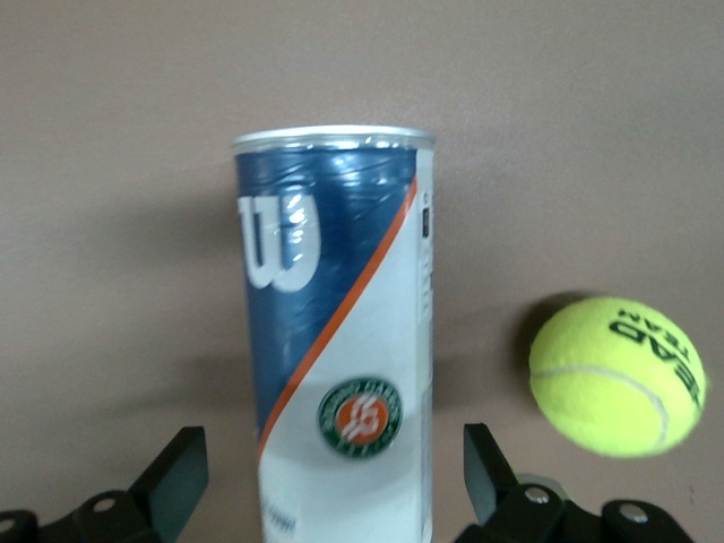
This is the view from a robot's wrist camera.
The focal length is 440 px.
Where along the depth axis is the tennis ball near (615, 376), counting from the camera? Answer: 16.3 centimetres
left/right distance from the fingertips to the tennis ball near (615, 376) Answer: Right: 10.5 centimetres
